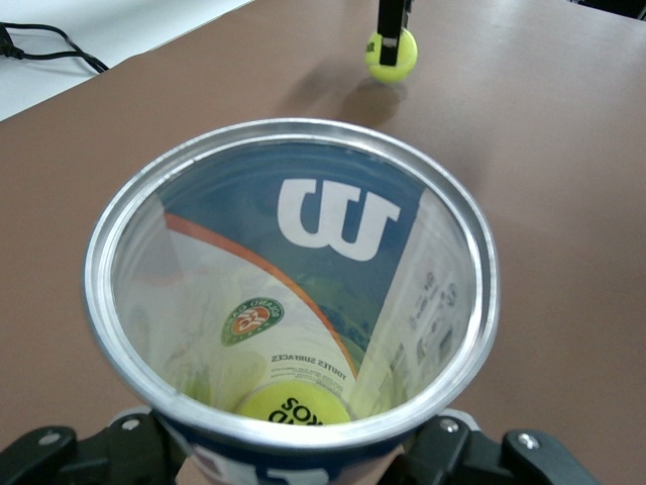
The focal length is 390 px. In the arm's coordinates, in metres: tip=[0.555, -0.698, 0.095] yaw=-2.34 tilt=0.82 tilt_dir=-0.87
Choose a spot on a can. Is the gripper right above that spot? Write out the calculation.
Can: pixel (284, 252)
Going straight down, the gripper lands at: (297, 433)
Offset right in the picture ≈ -0.011 m
Offset up in the picture ≈ 0.047 m
Picture right, in the arm's axes = (cos(yaw), sin(yaw)) = (cos(-2.34), sin(-2.34)) = (-0.696, -0.718)
Picture up, in the arm's axes = (-sin(yaw), cos(yaw)) = (0.718, -0.696)
Move = offset right × picture right + offset up × picture up = -0.011 × (-0.696, -0.718) + 0.047 × (0.718, -0.696) = (0.041, -0.025) m
Goal = tip + move = (0.555, -0.698) + (0.041, -0.025) = (0.596, -0.723) m
Distance to move = √(0.041² + (-0.025)²) = 0.048 m
Lined up (within 0.02 m)? 0.048 ≥ 0.02, so no
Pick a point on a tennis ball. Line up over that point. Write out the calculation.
Tennis ball: pixel (288, 401)
Going straight down, the gripper lands at: (297, 433)
Offset right in the picture ≈ -0.005 m
Offset up in the picture ≈ 0.017 m
Picture right, in the arm's axes = (cos(yaw), sin(yaw)) = (cos(-2.34), sin(-2.34)) = (-0.696, -0.718)
Picture up, in the arm's axes = (-sin(yaw), cos(yaw)) = (0.718, -0.696)
Move = offset right × picture right + offset up × picture up = -0.005 × (-0.696, -0.718) + 0.017 × (0.718, -0.696) = (0.016, -0.008) m
Goal = tip + move = (0.555, -0.698) + (0.016, -0.008) = (0.571, -0.706) m
Distance to move = √(0.016² + (-0.008)²) = 0.018 m
Lined up before moving (within 0.02 m)? 0.018 < 0.02, so yes
